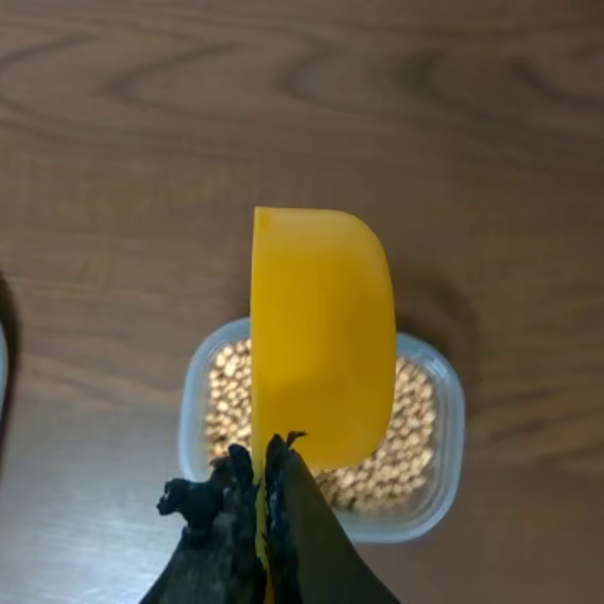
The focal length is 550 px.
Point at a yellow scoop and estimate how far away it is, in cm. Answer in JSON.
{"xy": [324, 333], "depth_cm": 10.8}
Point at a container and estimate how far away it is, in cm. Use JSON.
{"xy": [395, 525], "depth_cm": 30.2}
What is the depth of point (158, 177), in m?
0.412
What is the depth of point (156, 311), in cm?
40.2
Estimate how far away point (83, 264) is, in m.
0.411
